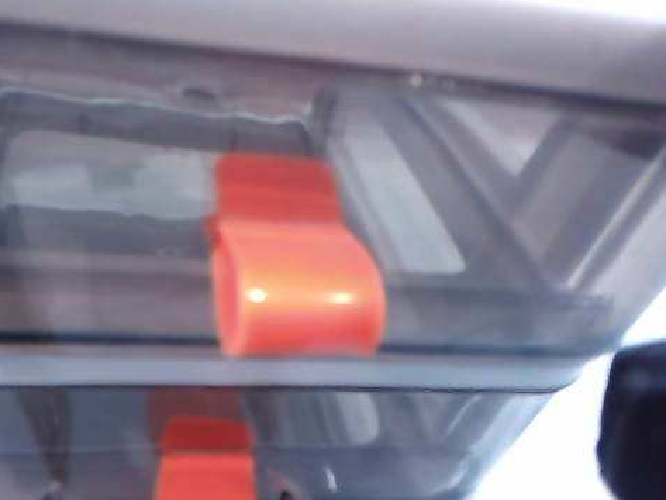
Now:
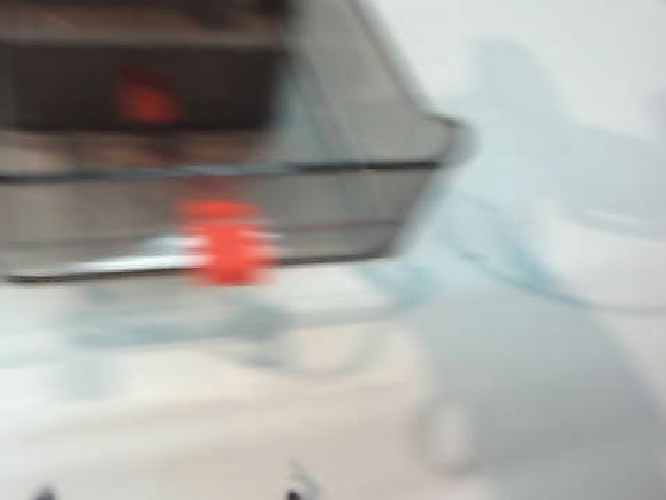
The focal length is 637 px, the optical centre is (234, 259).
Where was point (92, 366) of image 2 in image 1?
out of view
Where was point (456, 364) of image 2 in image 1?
out of view
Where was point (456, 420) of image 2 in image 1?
out of view
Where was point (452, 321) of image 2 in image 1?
out of view
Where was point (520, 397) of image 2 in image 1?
out of view
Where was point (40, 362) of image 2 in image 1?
out of view
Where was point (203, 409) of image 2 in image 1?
out of view
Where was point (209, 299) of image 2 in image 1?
out of view
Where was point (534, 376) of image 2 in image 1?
out of view
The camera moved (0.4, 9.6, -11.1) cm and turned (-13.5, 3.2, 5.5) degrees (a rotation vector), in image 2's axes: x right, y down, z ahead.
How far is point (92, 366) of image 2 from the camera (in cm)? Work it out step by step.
In image 1: out of view, so can't triangulate
Depth: about 21.9 cm
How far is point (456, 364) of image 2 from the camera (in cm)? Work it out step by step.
In image 1: out of view, so can't triangulate
Depth: about 24.3 cm
